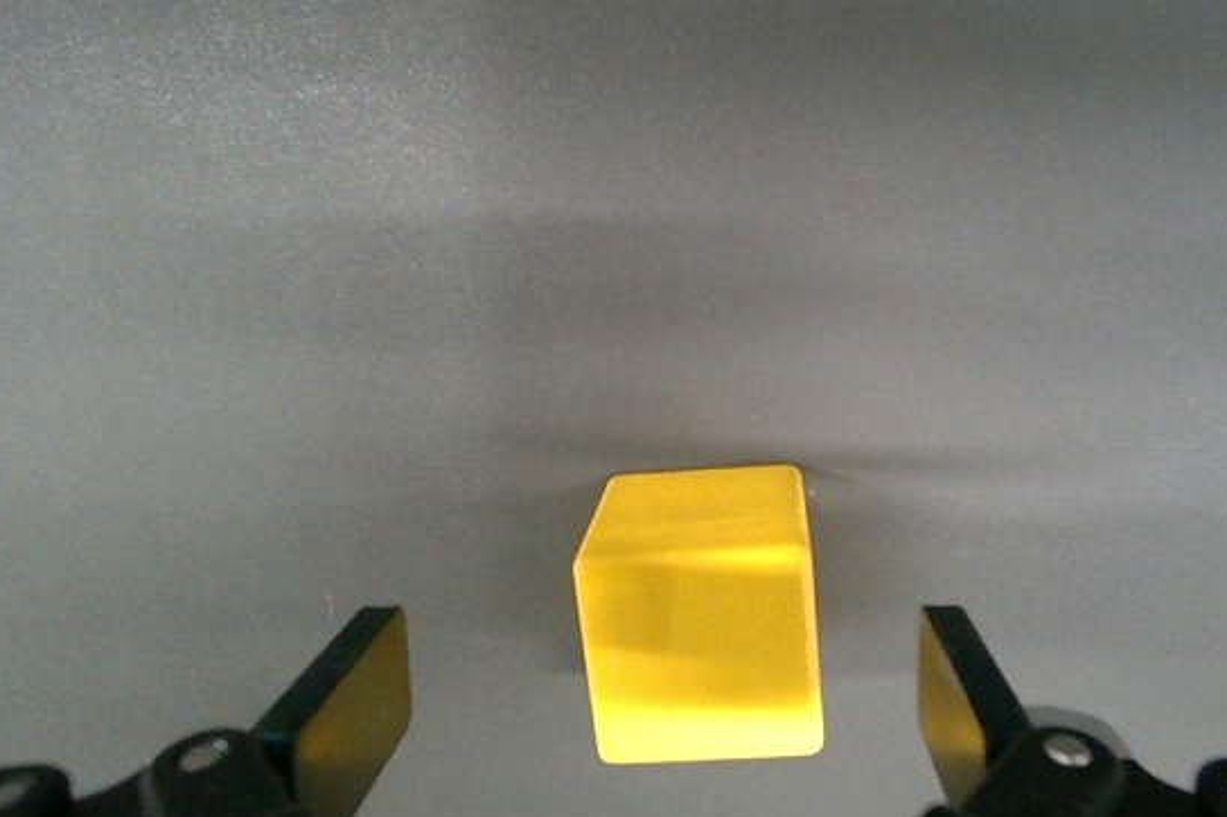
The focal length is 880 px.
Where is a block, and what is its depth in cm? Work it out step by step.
Pixel: (702, 648)
Opposite edges: (687, 469), (706, 762)
Span in the image = √((706 − 687)² + (762 − 469)²) = 294 px
Actual span ≈ 6.7 cm
Depth = focal length × actual span ÷ span in the image = 880 × 6.7 ÷ 294 = 20.1 cm
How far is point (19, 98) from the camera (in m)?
0.213
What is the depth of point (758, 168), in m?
0.210
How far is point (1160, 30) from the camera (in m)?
0.200
